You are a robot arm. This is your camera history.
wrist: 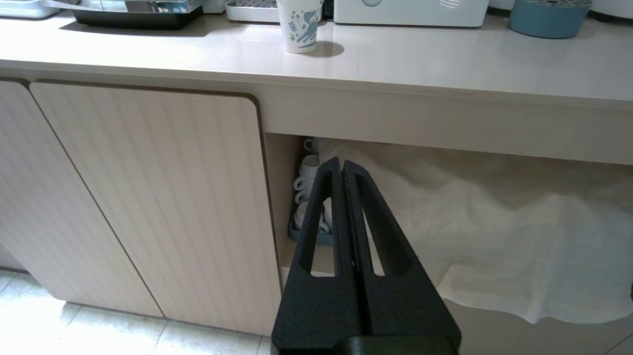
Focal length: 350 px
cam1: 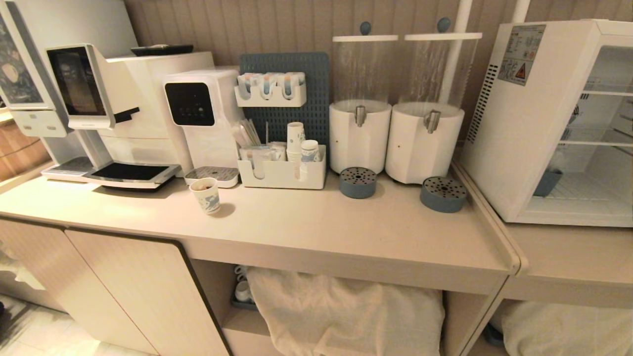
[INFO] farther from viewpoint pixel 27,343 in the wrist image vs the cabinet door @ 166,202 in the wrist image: Pixel 27,343 in the wrist image
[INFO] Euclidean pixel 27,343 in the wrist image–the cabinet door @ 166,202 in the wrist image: 88.4 cm
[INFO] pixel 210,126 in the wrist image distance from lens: 57.9 cm
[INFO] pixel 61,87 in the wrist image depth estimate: 57.9 cm
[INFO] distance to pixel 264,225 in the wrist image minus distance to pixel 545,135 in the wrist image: 21.6 cm
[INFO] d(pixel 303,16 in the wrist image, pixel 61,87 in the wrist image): 41.7 cm
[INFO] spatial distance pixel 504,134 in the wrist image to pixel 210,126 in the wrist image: 45.4 cm
